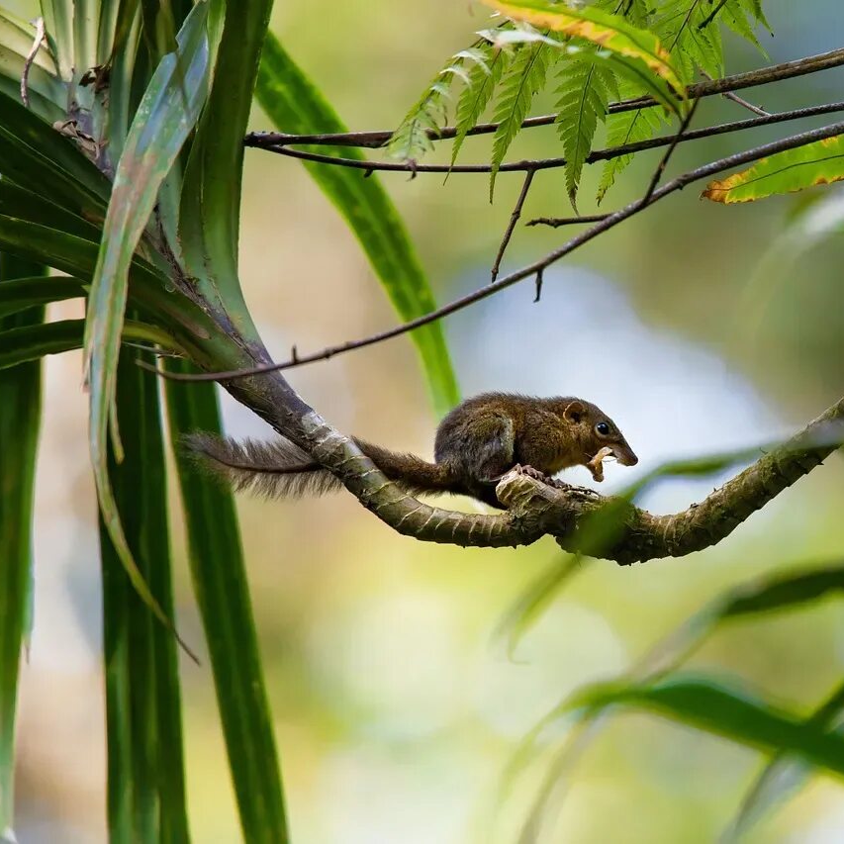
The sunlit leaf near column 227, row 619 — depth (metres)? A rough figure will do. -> around 1.05 metres
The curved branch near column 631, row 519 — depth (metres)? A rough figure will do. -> around 0.95 metres
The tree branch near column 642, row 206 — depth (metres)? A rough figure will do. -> around 0.83 metres
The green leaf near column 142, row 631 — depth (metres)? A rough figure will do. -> around 1.05 metres
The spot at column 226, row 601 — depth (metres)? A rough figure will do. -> around 1.05 metres
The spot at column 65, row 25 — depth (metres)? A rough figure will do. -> around 1.04 metres
